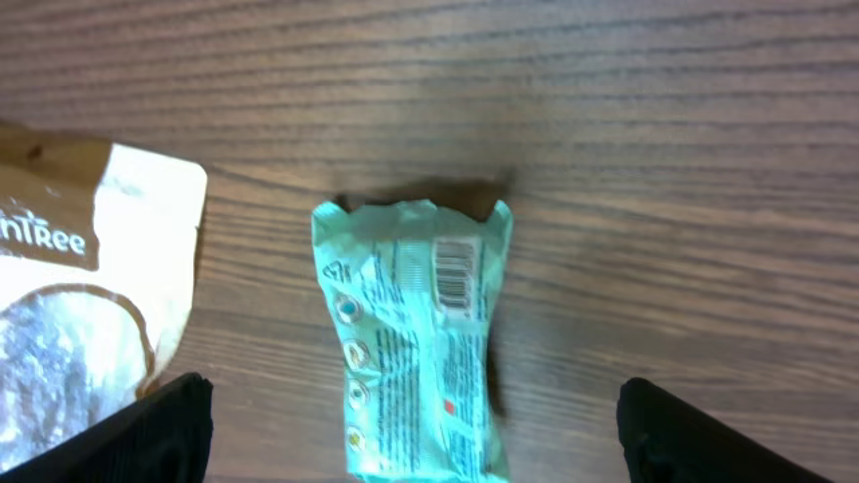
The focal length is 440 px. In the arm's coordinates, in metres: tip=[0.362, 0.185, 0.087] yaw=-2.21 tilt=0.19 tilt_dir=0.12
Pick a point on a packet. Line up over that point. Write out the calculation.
Packet: at (418, 334)
Spot straight below the gripper: (449, 290)
Gap right in the picture ≈ -0.012 m
Gap up in the picture ≈ -0.022 m
Picture right, in the arm's axes = (cos(yaw), sin(yaw)) = (cos(-2.21), sin(-2.21)) = (-0.597, -0.803)
Picture up, in the arm's axes = (-sin(yaw), cos(yaw)) = (0.803, -0.597)
Move = gap right × picture right + gap up × picture up = -0.012 × (-0.597, -0.803) + (-0.022) × (0.803, -0.597) = (-0.011, 0.023) m
Target = tip + move = (0.362, 0.185) + (-0.011, 0.023) = (0.351, 0.208) m
Distance to move = √((-0.011)² + 0.023²) = 0.025 m
Lined up before the move (within 0.02 m)? 0.025 ≥ 0.02, so no
